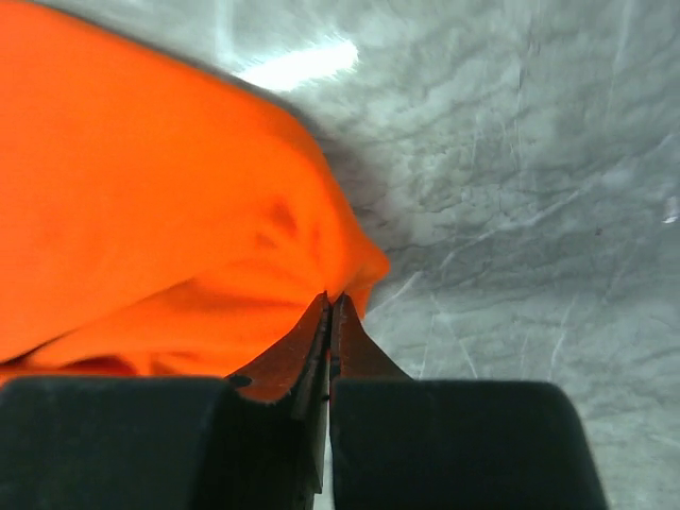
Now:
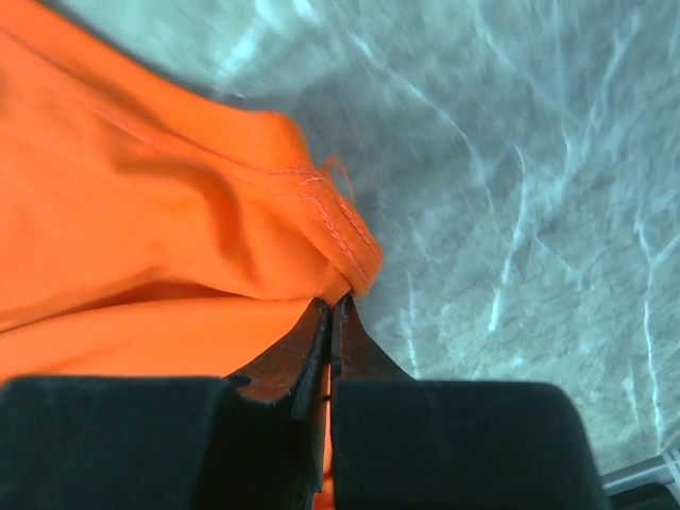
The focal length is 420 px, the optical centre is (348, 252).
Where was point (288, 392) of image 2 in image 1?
on the gripper
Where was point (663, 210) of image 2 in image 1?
out of view
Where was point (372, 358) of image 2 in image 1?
on the gripper
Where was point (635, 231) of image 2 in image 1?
out of view
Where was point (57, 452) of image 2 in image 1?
on the gripper
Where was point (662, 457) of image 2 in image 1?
out of view
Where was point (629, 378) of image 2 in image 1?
out of view
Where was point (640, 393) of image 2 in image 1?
out of view
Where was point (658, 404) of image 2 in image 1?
out of view
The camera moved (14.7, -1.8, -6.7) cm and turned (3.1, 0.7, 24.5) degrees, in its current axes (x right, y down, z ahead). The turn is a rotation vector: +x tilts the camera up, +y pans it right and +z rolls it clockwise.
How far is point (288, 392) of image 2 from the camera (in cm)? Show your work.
Same point in image 1: it moves with the camera, so can't triangulate
Estimated depth ~ 6.6 cm
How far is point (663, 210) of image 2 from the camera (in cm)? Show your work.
Same point in image 1: out of view, so can't triangulate
Estimated depth ~ 19.3 cm
